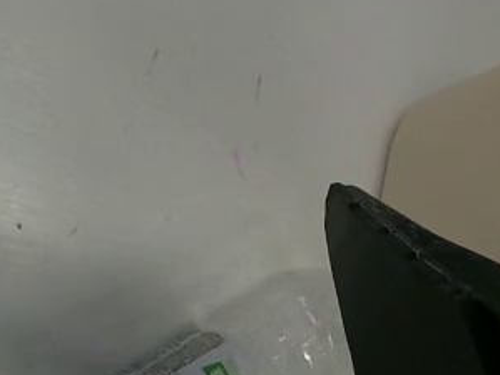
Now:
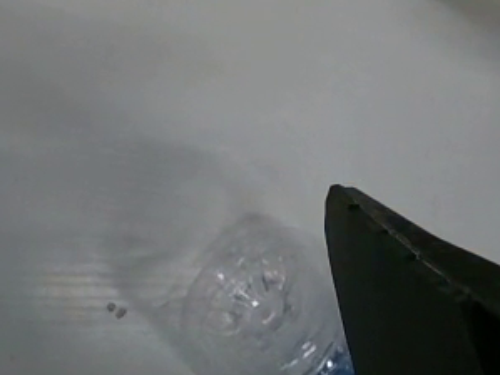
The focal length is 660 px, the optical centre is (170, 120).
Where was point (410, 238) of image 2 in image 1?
on the gripper
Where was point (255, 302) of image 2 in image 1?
out of view
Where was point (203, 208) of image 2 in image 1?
out of view
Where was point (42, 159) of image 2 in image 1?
out of view
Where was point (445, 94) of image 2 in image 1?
out of view
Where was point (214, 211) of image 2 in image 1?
out of view
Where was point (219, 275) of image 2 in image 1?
out of view
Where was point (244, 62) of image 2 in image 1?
out of view
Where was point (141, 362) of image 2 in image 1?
out of view
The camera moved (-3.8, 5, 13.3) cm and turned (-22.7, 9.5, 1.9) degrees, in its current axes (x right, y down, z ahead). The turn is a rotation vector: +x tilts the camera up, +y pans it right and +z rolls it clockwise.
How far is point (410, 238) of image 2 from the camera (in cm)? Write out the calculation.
Same point in image 1: it moves with the camera, so can't triangulate
Depth by eye ~ 10.6 cm
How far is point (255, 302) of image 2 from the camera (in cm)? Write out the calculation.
Same point in image 1: out of view, so can't triangulate
Depth by eye ~ 27.5 cm
